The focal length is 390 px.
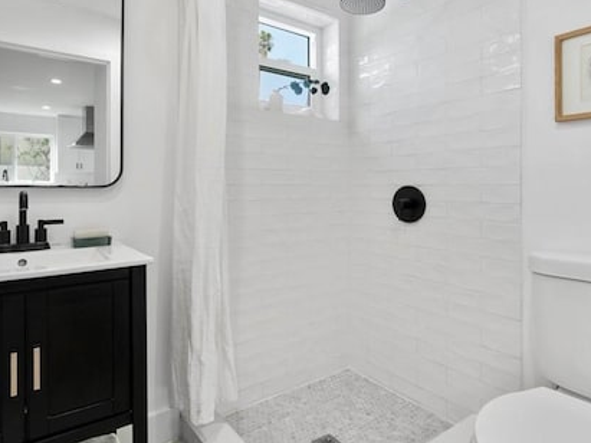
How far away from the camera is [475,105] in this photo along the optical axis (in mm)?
1854

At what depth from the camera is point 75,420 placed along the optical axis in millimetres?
1244

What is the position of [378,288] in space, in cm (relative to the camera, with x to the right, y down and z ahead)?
(48, 38, 234)

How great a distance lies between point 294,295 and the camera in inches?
88.5

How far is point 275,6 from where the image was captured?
2219 mm

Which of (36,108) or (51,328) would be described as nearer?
(51,328)

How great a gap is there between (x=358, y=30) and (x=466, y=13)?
690 mm

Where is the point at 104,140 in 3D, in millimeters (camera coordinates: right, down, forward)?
(-795, -339, 1558)

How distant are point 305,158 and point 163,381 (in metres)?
1.35

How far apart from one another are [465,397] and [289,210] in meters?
1.24

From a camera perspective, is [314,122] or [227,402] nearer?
[227,402]

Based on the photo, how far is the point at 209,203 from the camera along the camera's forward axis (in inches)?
64.0

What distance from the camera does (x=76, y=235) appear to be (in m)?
1.45

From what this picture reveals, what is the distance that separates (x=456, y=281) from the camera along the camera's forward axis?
1.97m

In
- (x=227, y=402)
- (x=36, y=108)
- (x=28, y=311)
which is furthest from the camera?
(x=227, y=402)

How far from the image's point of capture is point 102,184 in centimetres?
155

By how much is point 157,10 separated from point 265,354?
1.79 metres

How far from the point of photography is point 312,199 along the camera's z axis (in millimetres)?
2286

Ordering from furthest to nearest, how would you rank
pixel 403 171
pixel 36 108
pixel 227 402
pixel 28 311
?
pixel 403 171 → pixel 227 402 → pixel 36 108 → pixel 28 311

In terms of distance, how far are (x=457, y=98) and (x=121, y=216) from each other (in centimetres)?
166

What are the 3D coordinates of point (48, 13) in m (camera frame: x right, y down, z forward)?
(-0.97, -0.82, 1.43)

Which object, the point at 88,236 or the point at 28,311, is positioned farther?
the point at 88,236

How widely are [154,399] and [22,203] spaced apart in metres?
1.02
